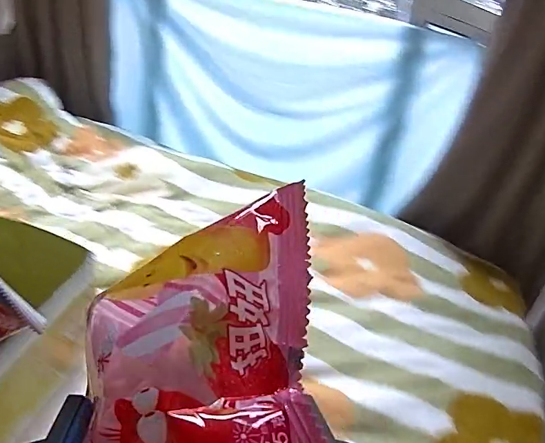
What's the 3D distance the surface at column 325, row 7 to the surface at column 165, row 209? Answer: 87.9 cm
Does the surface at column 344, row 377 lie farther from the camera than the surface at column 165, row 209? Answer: No
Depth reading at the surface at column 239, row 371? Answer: 9.7 cm
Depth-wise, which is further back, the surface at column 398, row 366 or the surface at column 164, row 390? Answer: The surface at column 398, row 366
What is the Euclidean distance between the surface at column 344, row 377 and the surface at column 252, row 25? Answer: 118.7 cm
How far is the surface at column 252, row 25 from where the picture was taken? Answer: 137.4 cm
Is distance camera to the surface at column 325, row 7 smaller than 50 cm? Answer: No
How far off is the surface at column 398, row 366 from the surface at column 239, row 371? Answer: 72.5 cm
